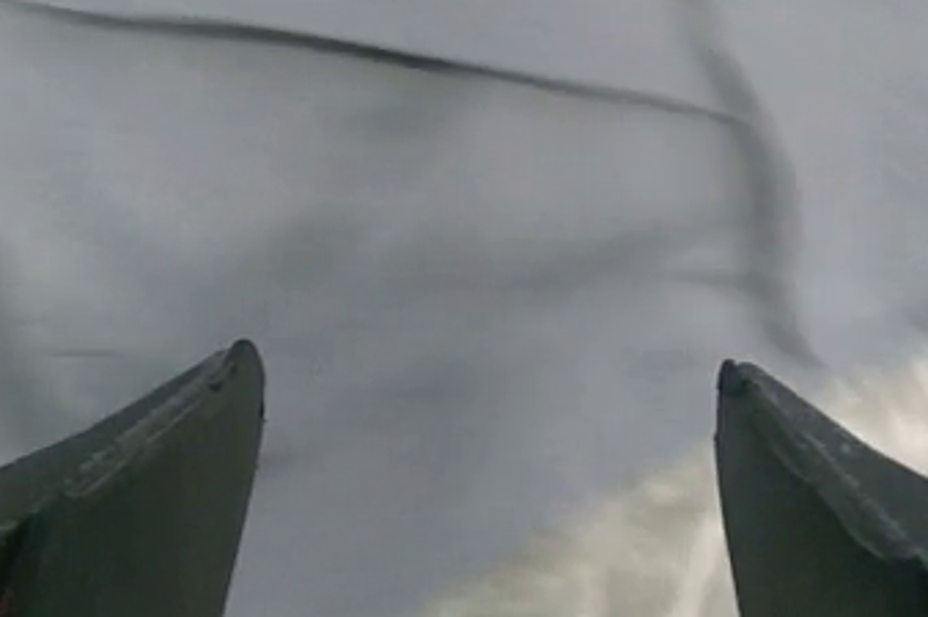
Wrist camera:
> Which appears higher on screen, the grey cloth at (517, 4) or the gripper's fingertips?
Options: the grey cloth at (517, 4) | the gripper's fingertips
the grey cloth at (517, 4)
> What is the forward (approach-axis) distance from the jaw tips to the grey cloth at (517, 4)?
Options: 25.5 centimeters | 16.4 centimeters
16.4 centimeters
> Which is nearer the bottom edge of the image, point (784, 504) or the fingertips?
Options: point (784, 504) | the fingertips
point (784, 504)
